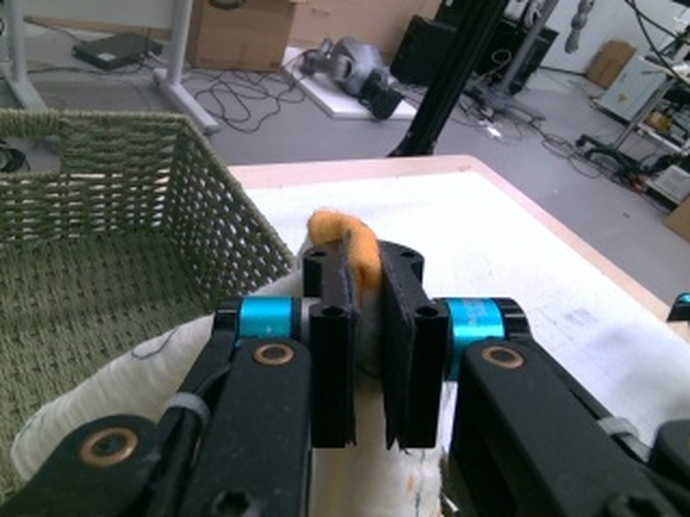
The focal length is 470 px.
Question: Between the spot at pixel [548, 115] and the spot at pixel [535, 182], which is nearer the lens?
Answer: spot at pixel [535, 182]

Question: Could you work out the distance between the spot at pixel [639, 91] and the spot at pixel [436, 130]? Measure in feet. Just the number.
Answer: 11.7

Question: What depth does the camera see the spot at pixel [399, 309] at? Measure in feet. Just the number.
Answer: 0.3

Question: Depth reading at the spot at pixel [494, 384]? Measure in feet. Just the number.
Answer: 0.2

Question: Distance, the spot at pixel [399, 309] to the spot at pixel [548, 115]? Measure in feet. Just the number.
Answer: 13.9

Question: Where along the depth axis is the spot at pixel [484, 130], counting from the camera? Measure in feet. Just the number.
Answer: 10.1

